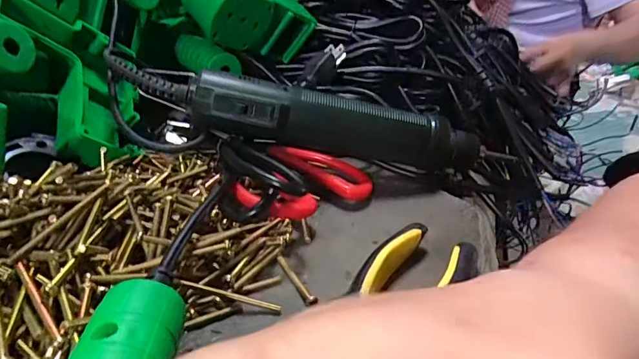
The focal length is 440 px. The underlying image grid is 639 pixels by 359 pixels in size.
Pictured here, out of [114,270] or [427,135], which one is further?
[427,135]

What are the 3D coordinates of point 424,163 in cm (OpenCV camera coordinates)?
(7.9, -1.2, 33.3)

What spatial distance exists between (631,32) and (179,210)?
1.03 m

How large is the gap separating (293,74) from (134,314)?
321mm

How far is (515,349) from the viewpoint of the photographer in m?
0.09

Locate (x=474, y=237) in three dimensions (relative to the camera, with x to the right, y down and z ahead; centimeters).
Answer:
(10.0, 3.7, 28.2)

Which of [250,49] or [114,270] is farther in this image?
[250,49]

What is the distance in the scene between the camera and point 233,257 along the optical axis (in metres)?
0.24

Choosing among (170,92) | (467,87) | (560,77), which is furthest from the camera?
(560,77)

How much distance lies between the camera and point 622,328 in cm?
11.4

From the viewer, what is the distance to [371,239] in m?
0.28

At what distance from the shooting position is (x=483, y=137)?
45.7cm

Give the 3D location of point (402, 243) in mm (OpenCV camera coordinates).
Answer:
(46, 35, 245)

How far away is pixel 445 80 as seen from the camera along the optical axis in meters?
0.43

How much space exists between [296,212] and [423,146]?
11.7 cm

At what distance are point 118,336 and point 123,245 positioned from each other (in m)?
0.09

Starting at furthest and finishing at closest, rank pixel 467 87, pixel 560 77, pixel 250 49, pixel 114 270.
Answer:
pixel 560 77 > pixel 467 87 > pixel 250 49 > pixel 114 270

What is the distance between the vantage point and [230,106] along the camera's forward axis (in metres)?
0.29

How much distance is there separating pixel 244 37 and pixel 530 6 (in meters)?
1.08

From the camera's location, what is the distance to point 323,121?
31.2 cm

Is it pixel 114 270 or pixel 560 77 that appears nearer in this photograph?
pixel 114 270

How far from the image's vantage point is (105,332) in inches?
5.80

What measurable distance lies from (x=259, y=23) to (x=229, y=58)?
1.59 inches
